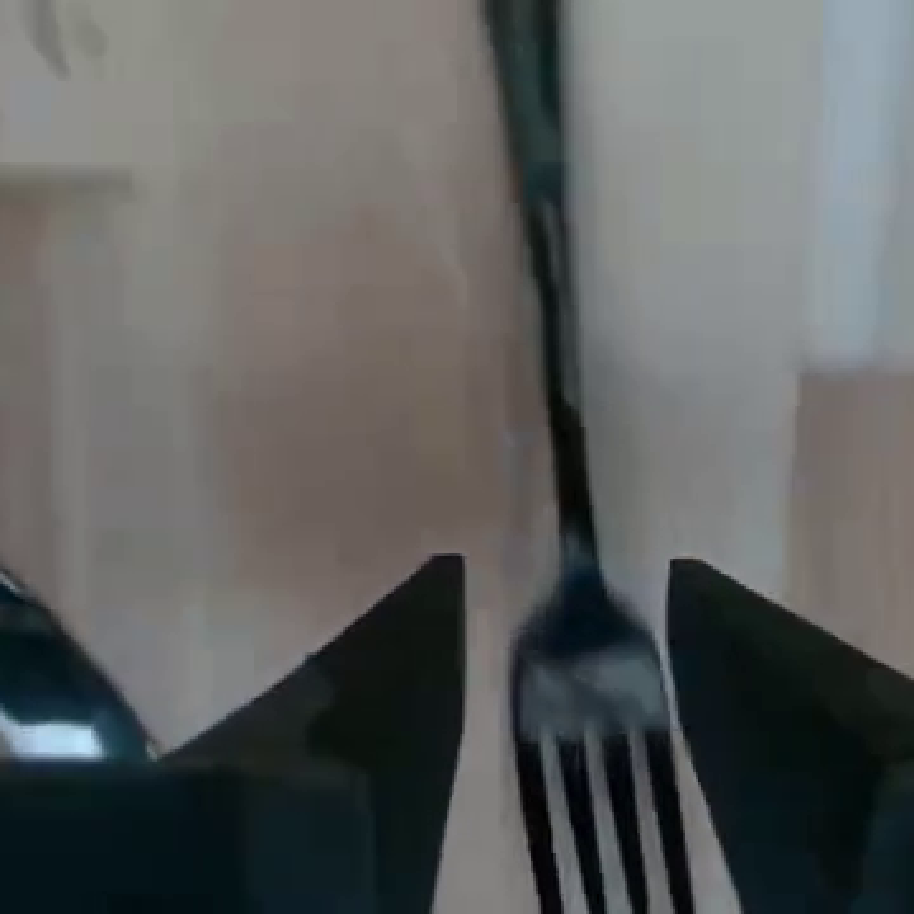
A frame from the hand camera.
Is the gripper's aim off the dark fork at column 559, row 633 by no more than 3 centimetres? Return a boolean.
True
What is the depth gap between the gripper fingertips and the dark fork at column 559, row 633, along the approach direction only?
0.014 metres.
